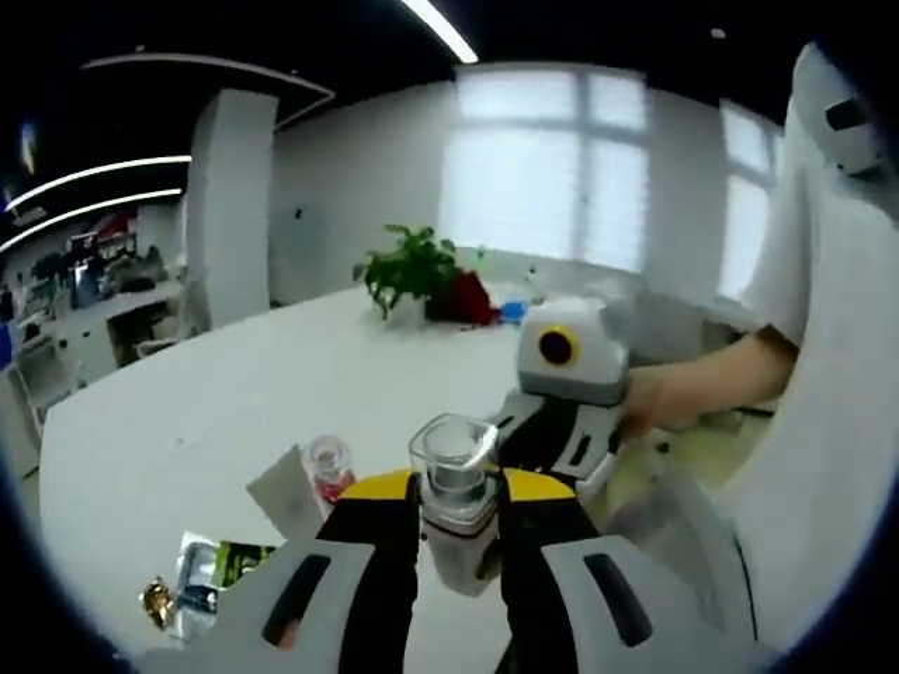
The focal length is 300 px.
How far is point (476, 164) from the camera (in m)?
2.209
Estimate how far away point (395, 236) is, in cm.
265.4
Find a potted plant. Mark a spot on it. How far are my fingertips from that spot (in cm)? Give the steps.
Where the fingertips would meet: pixel (450, 450), depth: about 12.4 cm
Potted plant: pixel (419, 270), depth: about 95.5 cm
Forward = object depth - fingertip depth = 95.5 - 12.4 = 83.1 cm
Right of the fingertips: about -11.8 cm
Down from the fingertips: about -26.4 cm
Straight-line distance = sqrt(forward^2 + right^2 + down^2) = sqrt(83.1^2 + (-11.8)^2 + (-26.4)^2) = 88.0 cm
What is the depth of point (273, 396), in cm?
55.6
